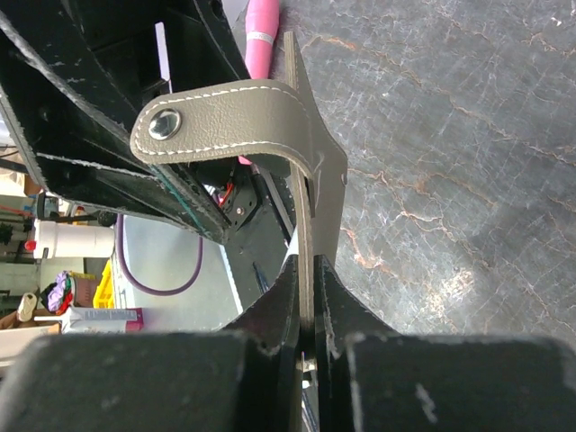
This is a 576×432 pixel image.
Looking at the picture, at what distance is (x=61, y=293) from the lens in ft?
11.10

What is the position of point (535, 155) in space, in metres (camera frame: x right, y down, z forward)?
(0.174, -0.043, 0.262)

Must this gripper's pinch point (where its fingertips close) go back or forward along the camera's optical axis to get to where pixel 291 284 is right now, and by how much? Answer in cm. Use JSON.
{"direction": "back", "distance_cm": 4.0}

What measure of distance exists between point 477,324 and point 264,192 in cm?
30.9

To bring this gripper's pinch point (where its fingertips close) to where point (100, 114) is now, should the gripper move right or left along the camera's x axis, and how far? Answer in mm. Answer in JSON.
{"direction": "left", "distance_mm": 72}

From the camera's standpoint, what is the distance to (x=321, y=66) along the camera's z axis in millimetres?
462

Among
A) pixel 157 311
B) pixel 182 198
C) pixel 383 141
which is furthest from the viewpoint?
pixel 157 311

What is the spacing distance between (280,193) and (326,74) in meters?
0.15

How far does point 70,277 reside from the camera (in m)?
3.46

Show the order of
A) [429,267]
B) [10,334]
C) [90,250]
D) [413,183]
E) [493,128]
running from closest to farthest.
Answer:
[493,128]
[429,267]
[413,183]
[90,250]
[10,334]

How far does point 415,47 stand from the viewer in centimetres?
35.7

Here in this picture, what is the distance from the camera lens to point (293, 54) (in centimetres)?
13.2

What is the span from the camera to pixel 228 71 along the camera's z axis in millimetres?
180

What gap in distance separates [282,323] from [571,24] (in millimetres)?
304

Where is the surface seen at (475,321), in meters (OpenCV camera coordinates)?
(0.139, 0.078, 0.278)

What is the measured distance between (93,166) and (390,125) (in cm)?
28.1

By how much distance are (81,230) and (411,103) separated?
873 millimetres

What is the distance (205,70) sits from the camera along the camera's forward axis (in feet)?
0.61

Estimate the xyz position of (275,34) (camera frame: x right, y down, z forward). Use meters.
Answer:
(-0.016, -0.251, 0.539)

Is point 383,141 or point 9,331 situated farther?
point 9,331

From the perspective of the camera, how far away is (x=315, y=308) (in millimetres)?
93

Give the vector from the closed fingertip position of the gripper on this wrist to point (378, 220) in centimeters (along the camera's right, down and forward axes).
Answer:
(7.7, -1.3, 21.4)

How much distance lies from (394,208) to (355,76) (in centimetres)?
15.8

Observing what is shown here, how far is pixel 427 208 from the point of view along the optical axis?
1.063 feet

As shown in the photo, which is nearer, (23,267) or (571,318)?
(571,318)

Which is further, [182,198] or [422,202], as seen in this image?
[422,202]

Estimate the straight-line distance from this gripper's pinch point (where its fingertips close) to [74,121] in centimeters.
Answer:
10.9
